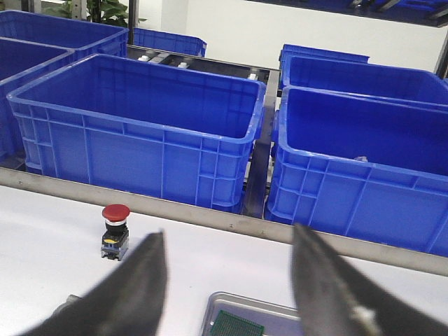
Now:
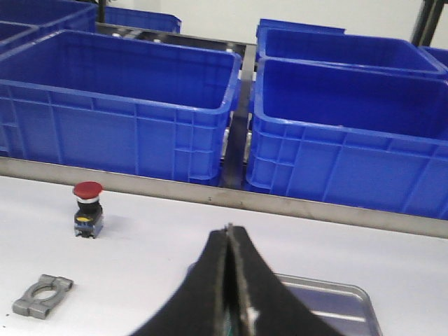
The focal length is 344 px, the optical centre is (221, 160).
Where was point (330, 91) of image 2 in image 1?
[354, 122]
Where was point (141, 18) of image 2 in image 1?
[168, 40]
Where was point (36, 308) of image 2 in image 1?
hidden
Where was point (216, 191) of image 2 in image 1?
[238, 219]
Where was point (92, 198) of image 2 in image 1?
[120, 221]
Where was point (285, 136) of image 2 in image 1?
[309, 168]
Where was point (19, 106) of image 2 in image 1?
[55, 128]
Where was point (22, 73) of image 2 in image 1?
[58, 95]
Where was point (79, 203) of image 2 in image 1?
[107, 225]
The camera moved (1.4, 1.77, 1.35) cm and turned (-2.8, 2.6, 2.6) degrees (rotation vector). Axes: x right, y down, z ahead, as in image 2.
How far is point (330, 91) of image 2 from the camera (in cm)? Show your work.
Match in image 1: (354, 122)
Lens distortion: small
Without the rotation = (354, 122) rotated by (2.8, -2.6, -2.6) degrees = (335, 100)
Disparity in y = 100 - 91 = 9 px, too small to triangulate
Estimated depth ≈ 79.7 cm
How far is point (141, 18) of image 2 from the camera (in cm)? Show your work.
Match in image 1: (168, 40)
Lens distortion: small
Without the rotation = (168, 40) rotated by (2.8, -2.6, -2.6) degrees = (145, 23)
Disparity in y = 23 - 18 = 5 px, too small to triangulate
Estimated depth ≈ 211.1 cm
